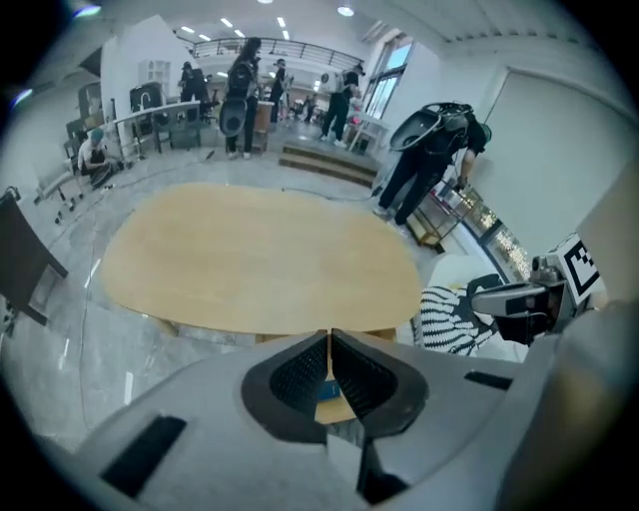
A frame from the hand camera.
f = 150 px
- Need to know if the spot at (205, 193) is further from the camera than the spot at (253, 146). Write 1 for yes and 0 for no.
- 0
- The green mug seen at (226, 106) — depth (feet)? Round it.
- Green mug not found
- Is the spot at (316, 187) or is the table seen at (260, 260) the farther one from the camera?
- The spot at (316, 187)
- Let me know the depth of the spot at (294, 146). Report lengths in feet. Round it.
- 6 feet
